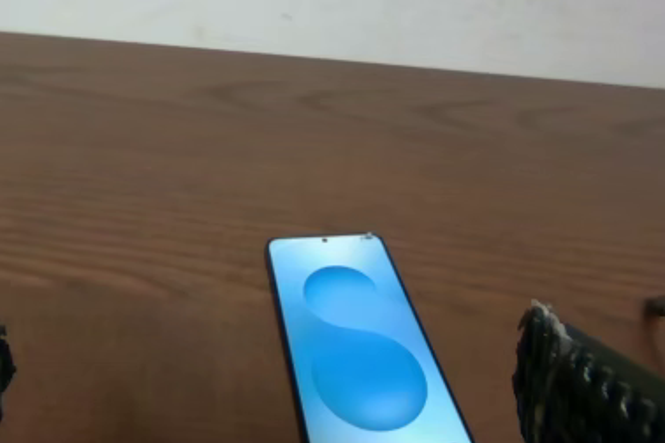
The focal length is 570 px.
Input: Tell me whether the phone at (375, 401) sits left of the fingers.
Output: no
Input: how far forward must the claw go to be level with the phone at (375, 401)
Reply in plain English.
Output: The approach depth from the fingertips to the phone at (375, 401) is about 4.5 inches.
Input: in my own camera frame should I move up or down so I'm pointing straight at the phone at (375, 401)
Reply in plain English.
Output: For the fingers to point right at the phone at (375, 401), the wrist-cam view says move down.
